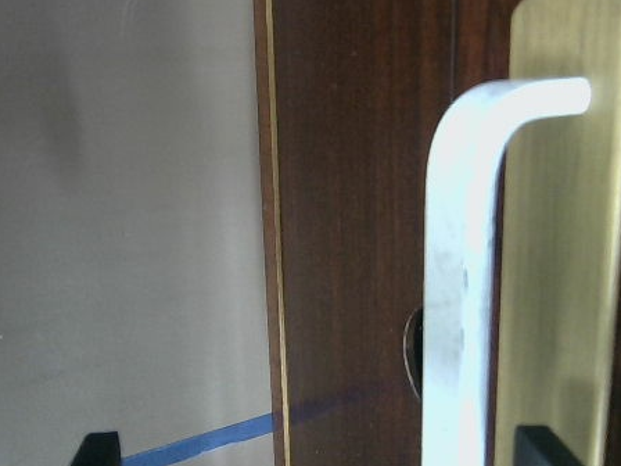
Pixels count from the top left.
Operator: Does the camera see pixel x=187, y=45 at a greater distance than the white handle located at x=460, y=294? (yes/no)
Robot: Yes
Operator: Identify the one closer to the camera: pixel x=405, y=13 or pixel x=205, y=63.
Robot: In the comparison between pixel x=405, y=13 and pixel x=205, y=63, the closer to the camera is pixel x=405, y=13.
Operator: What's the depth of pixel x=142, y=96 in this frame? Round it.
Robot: The photo places pixel x=142, y=96 at a depth of 24 centimeters.
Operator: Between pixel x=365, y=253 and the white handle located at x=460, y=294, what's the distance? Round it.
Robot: The segment joining pixel x=365, y=253 and the white handle located at x=460, y=294 has a length of 9 centimeters.
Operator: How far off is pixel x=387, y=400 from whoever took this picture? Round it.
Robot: The camera's distance to pixel x=387, y=400 comes out to 22 centimeters.
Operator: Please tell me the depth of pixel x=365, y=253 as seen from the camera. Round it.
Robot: In this image, the depth of pixel x=365, y=253 is roughly 22 centimeters.
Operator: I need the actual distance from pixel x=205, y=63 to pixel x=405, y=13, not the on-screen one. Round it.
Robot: Going straight from pixel x=205, y=63 to pixel x=405, y=13 covers 10 centimeters.
